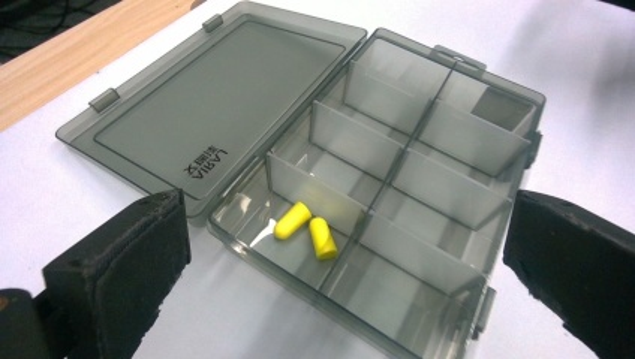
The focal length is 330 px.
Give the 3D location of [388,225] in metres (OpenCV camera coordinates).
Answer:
(0.036, 0.023, 0.164)

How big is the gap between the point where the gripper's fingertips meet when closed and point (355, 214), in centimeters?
6.2

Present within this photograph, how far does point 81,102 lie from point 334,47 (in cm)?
20.3

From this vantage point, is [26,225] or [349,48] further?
[349,48]

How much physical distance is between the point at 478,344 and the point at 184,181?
0.19 m

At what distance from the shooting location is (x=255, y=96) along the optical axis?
0.25 m

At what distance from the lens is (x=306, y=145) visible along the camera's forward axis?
233mm

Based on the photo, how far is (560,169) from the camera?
9.55 inches

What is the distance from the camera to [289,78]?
0.27 meters

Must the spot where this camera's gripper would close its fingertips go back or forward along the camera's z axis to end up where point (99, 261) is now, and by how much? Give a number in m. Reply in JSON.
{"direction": "back", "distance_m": 0.059}

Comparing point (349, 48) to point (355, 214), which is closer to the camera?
point (355, 214)

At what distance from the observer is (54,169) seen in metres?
0.21

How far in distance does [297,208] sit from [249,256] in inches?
1.98

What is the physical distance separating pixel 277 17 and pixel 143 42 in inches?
4.80

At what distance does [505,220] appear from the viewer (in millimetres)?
175

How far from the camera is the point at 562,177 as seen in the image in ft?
0.79

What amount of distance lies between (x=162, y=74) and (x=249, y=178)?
0.464 feet

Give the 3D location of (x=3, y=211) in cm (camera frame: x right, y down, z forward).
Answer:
(-19.0, 1.9, 19.6)

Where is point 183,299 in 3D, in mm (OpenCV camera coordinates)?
(-73, 66, 177)

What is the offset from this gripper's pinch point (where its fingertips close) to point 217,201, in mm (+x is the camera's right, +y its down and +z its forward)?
(-61, 4, 54)

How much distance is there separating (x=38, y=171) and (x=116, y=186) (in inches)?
2.07

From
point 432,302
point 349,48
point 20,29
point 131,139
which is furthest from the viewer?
point 20,29

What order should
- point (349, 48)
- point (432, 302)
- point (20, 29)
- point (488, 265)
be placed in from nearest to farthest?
point (488, 265), point (432, 302), point (349, 48), point (20, 29)

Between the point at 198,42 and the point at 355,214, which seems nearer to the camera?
the point at 355,214

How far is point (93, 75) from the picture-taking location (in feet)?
0.85

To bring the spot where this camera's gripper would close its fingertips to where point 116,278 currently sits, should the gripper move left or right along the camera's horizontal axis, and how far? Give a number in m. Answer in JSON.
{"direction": "left", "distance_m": 0.046}

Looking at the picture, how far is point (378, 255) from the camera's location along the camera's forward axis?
19.6 cm
